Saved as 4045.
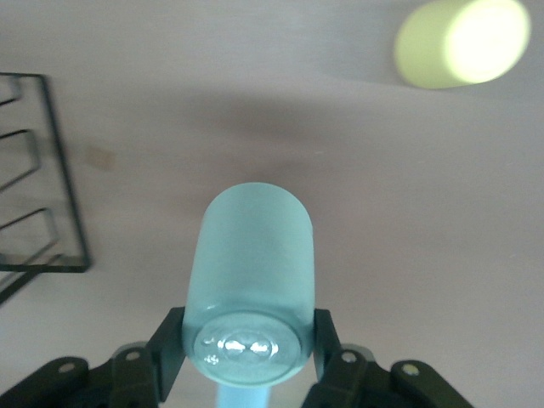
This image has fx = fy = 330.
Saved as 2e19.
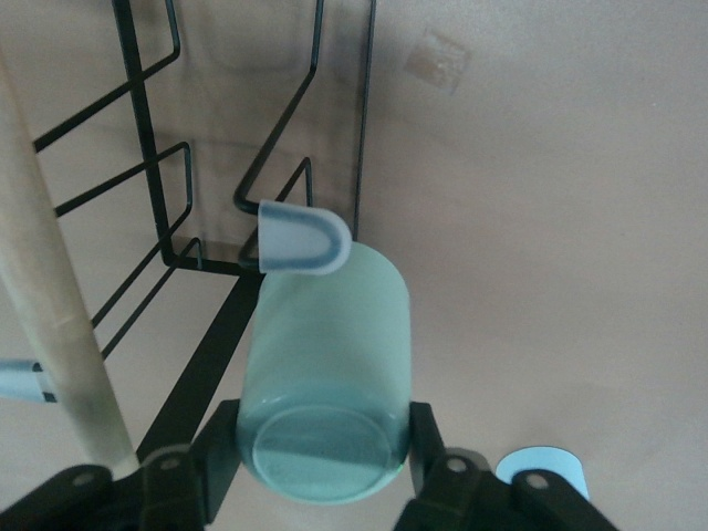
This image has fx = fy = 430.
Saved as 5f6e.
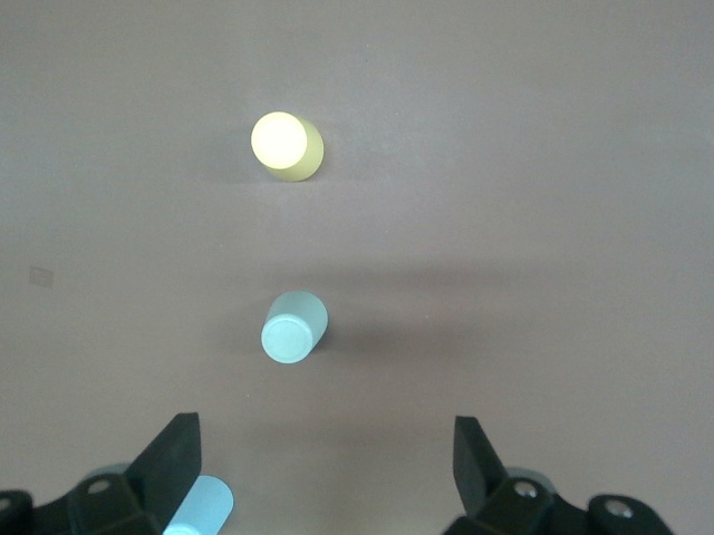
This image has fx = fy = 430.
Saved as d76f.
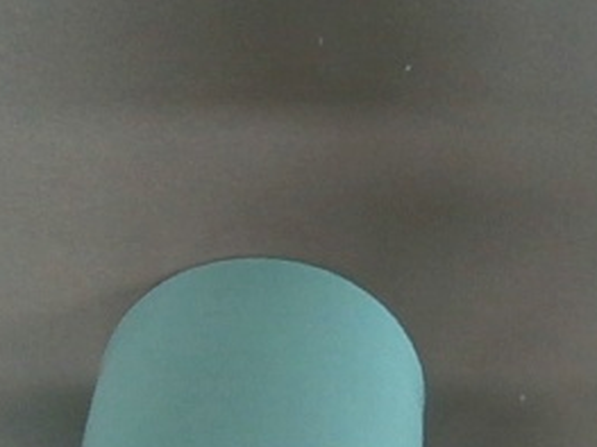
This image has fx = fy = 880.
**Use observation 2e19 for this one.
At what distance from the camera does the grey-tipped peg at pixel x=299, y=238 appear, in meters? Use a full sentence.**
As far as I can tell, the grey-tipped peg at pixel x=299, y=238 is 0.113 metres from the camera.

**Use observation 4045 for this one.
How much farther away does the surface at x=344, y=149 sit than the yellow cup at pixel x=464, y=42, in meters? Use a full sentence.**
The depth gap between the yellow cup at pixel x=464, y=42 and the farther surface at x=344, y=149 is 0.114 metres.

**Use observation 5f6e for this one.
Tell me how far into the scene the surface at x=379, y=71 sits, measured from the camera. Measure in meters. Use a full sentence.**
Relative to the camera, the surface at x=379, y=71 sits at a depth of 0.500 metres.

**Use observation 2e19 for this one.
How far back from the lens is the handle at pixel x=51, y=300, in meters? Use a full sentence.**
Relative to the camera, the handle at pixel x=51, y=300 sits at a depth of 0.097 metres.

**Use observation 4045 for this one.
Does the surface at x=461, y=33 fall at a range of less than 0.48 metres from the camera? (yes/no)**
Yes

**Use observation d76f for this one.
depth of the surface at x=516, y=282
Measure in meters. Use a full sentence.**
Seen from the camera, the surface at x=516, y=282 lies at a depth of 0.188 metres.

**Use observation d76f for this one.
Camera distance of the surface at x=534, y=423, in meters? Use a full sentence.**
The scene depth at the surface at x=534, y=423 is 0.201 metres.

